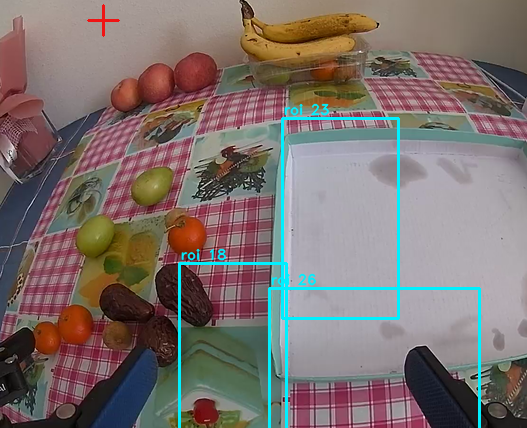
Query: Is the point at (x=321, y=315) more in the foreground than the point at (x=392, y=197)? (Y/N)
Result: Y
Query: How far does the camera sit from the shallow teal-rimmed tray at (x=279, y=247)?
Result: 8.5 inches
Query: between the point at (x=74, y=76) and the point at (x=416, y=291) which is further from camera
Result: the point at (x=74, y=76)
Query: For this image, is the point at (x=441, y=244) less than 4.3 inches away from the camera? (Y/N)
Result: N
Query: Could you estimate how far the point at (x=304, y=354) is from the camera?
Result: 7.3 inches
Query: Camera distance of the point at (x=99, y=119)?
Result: 22.2 inches
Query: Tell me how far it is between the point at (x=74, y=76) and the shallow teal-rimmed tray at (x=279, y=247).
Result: 26.5 inches
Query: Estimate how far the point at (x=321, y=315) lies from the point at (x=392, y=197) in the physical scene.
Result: 5.1 inches
